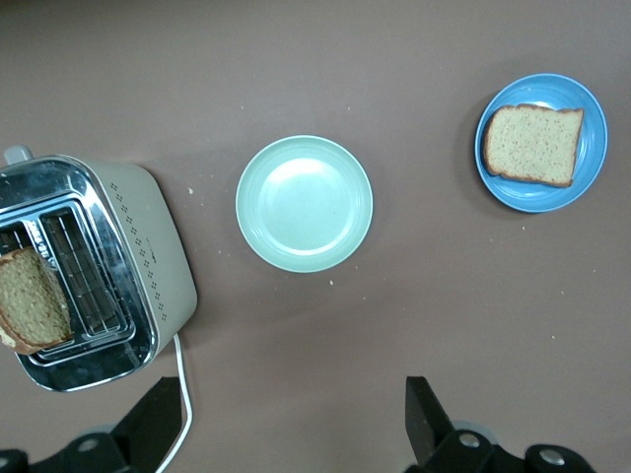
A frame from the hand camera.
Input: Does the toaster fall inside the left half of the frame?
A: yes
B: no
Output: A: yes
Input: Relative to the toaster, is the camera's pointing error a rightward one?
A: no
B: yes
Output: B: yes
